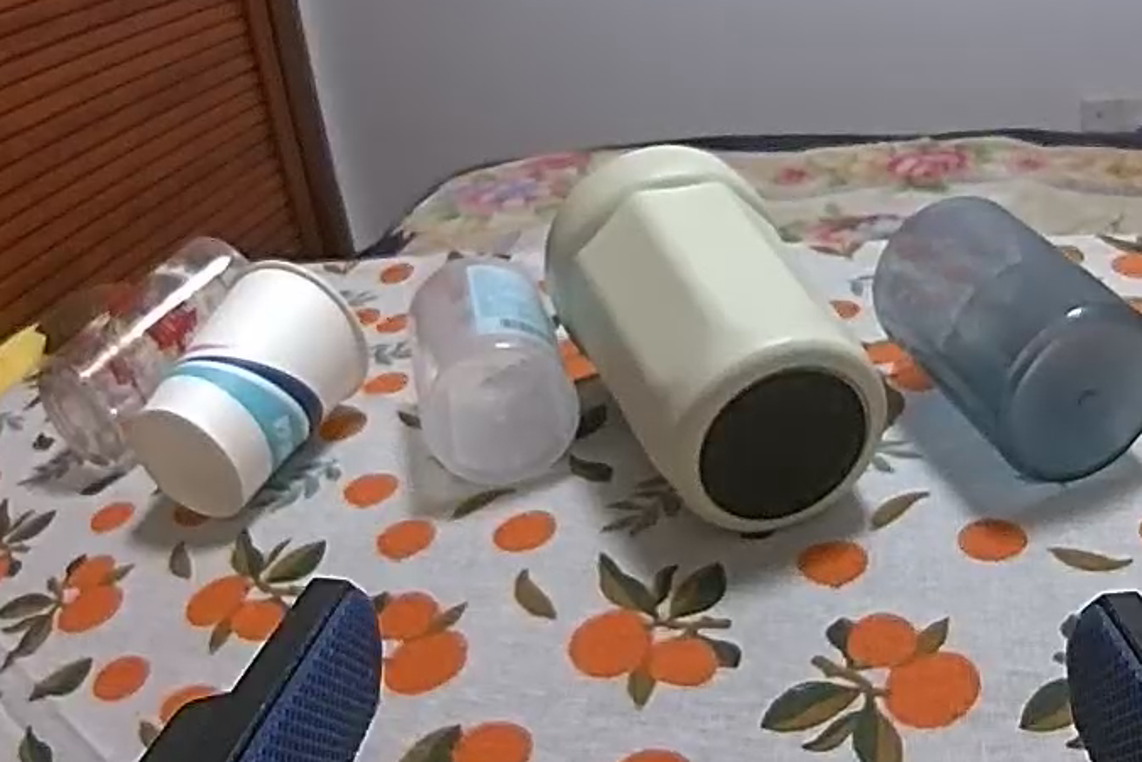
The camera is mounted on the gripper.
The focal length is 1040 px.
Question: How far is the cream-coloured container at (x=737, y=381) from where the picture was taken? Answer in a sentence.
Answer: It's roughly 28 centimetres from the lens.

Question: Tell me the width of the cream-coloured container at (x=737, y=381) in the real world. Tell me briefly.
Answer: 7 centimetres wide.

